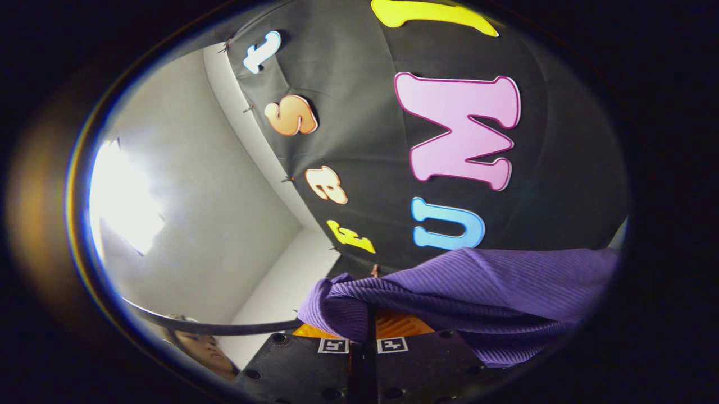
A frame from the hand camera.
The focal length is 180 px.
The 3D distance between the spot at <453, 218> and the spot at <440, 82> comes to 48 cm.
The spot at <440, 82> sits 28 cm from the camera.
The picture puts the spot at <253, 255> at a depth of 166 cm.
The spot at <253, 255> and the spot at <460, 91> are 216 cm apart.
In the real scene, the spot at <378, 215> and the spot at <309, 271> are separated by 129 cm, point to point.
